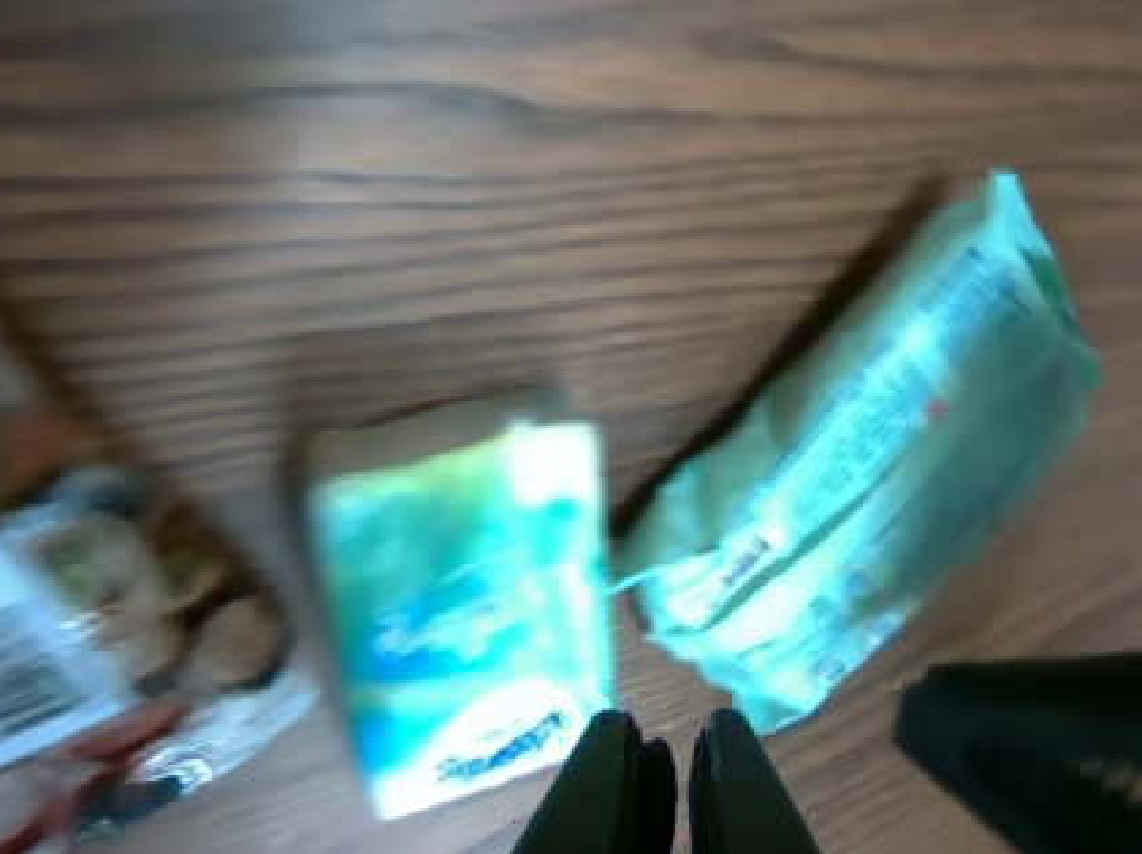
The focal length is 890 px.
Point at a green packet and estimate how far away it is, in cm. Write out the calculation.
Location: (804, 530)
Edge pixels: (678, 657), (1058, 282)
Size in the image = sqrt((1058 - 678)^2 + (657 - 282)^2) = 534 px
True size ≈ 12.0 cm
Depth = focal length * true size / size in the image = 890 * 12.0 / 534 = 20.0 cm
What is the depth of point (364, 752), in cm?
16.1
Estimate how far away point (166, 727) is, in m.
0.150
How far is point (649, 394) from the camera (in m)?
0.192
